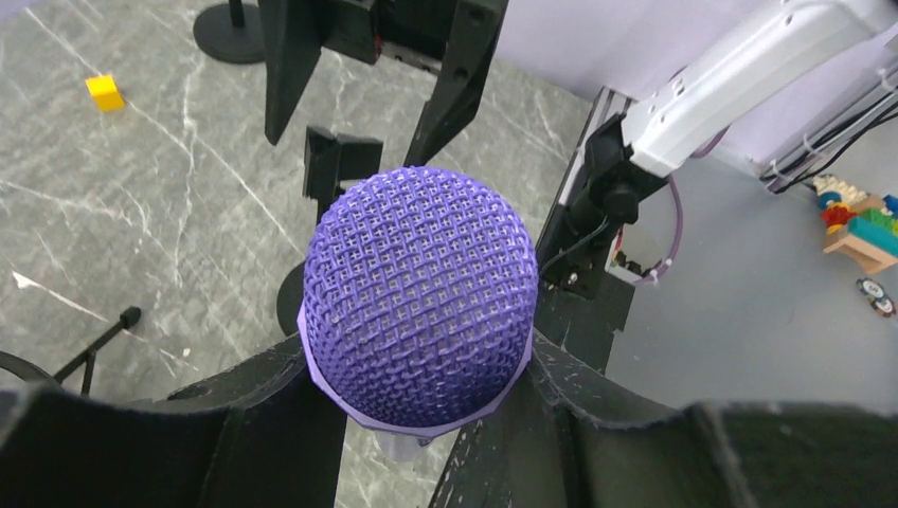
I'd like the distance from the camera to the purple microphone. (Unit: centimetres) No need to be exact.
The purple microphone sits about 8 centimetres away.
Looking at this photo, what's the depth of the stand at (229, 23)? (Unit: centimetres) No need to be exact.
Estimated at 61 centimetres.
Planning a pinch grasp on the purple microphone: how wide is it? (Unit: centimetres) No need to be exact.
About 4 centimetres, judging by the image.
